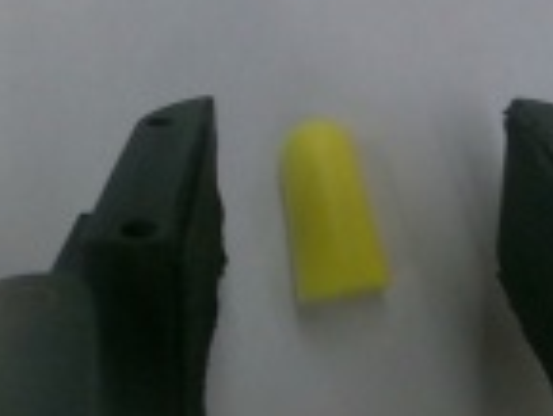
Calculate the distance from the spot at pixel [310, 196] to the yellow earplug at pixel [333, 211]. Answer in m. 0.004 metres
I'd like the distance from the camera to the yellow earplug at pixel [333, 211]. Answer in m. Depth: 0.113 metres.
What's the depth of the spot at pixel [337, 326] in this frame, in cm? Approximately 12.2 centimetres.
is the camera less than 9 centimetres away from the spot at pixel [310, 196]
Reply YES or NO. NO
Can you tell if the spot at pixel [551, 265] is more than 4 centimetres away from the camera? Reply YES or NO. YES
